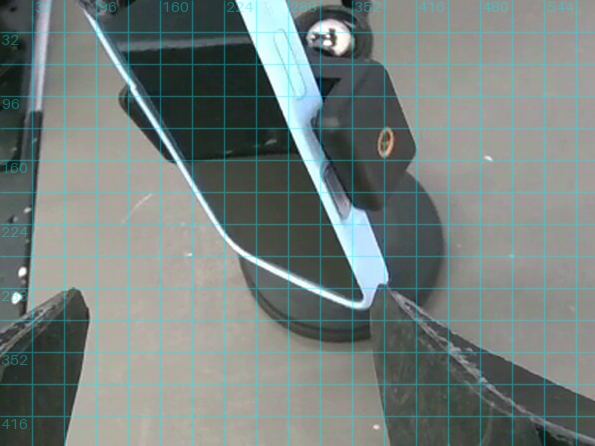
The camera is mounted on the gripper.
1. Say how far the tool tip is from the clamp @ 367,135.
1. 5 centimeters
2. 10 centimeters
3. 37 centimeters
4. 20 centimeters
1
